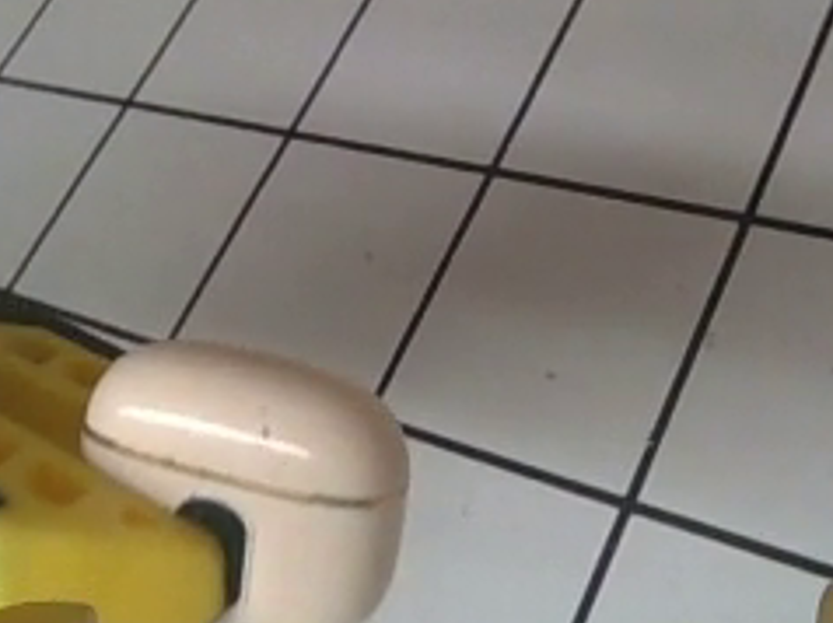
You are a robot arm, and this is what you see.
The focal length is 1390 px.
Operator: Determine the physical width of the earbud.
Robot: About 31 millimeters.
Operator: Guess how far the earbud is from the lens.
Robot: About 209 millimeters.
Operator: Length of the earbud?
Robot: About 53 millimeters.
